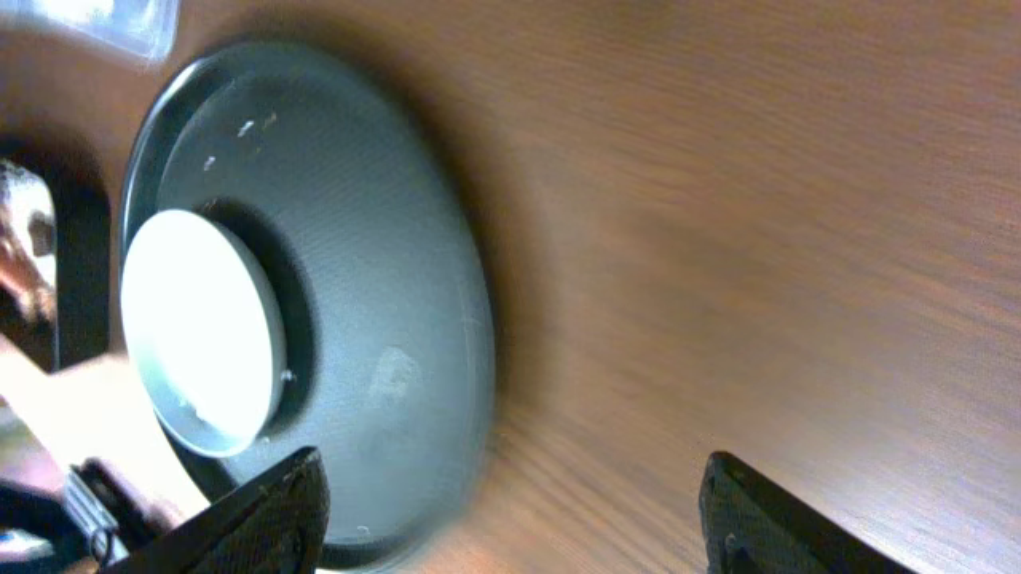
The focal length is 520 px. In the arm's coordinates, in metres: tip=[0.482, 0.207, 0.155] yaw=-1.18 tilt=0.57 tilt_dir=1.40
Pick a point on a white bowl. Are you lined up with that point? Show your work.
White bowl: at (200, 310)
Going straight down, the gripper lands at: (677, 320)
Error right in the image ~ -0.363 m
Error up in the image ~ -0.029 m
Image right, in the arm's axes = (cos(yaw), sin(yaw)) = (cos(-1.18), sin(-1.18)) = (0.381, -0.925)
Image up, in the arm's axes = (-sin(yaw), cos(yaw)) = (0.925, 0.381)
Move = error right * image right + error up * image up = -0.363 * (0.381, -0.925) + (-0.029) * (0.925, 0.381) = (-0.165, 0.325) m
Target = tip + move = (0.482, 0.207) + (-0.165, 0.325) = (0.317, 0.532) m
Distance to move = sqrt((-0.165)**2 + 0.325**2) = 0.364 m
Lined up (within 0.02 m)? 0.364 >= 0.02, so no
